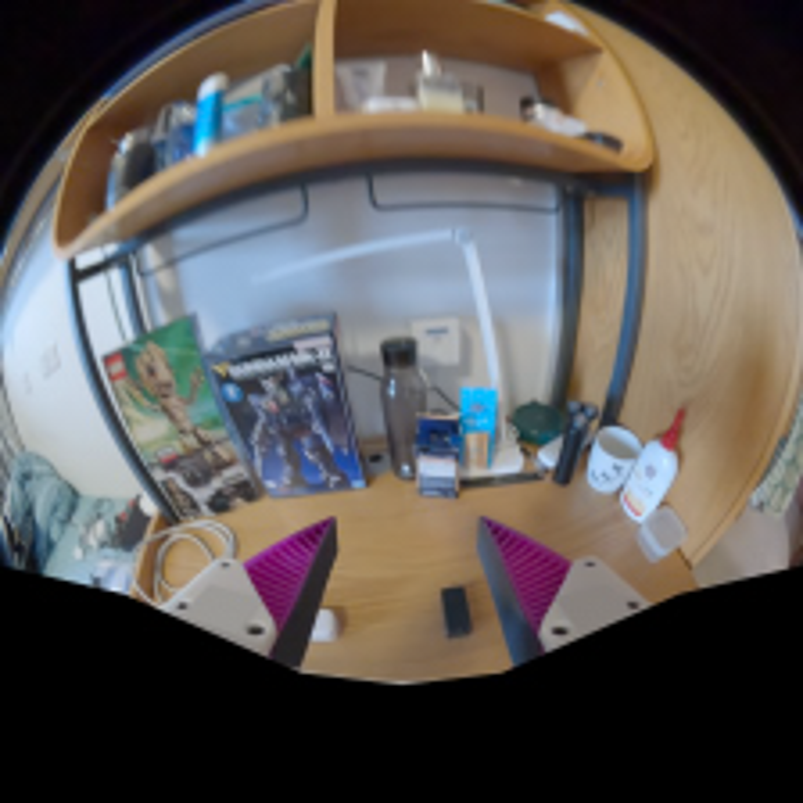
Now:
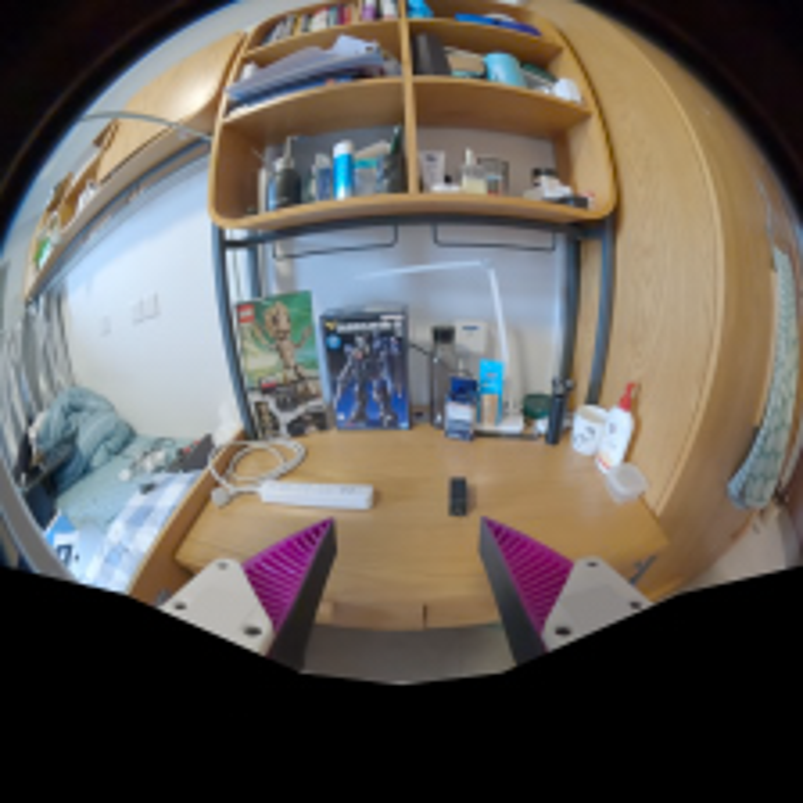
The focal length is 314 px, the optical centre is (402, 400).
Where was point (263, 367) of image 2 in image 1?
[155, 437]
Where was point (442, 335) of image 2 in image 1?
[398, 356]
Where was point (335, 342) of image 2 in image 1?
[234, 392]
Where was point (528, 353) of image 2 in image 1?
[516, 351]
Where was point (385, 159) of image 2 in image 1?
[277, 80]
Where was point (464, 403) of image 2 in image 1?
[442, 456]
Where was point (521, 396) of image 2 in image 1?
[509, 410]
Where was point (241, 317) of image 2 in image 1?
[112, 373]
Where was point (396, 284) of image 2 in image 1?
[319, 278]
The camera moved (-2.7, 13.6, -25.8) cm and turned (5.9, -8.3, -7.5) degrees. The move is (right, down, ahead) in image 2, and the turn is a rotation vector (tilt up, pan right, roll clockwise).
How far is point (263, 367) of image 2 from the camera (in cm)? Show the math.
Match in image 1: (155, 437)
Lens distortion: too large to triangulate
Estimated depth ~ 71.5 cm
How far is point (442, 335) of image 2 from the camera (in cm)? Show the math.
Match in image 1: (398, 356)
Lens distortion: small
Without the rotation = (398, 356) rotated by (-5.9, 8.3, 7.5) degrees = (447, 391)
Parallax in y = 391 - 335 = 56 px
Pixels from centre = 391 - 400 = -9 px
Depth = (focal length * move down - pixels from centre * move ahead) / parallax = (314 * 13.6 - (-9) * (-25.8)) / 56 = (4270.4 - 232.2) / 56 = 4038.2 / 56 = 72.1 cm
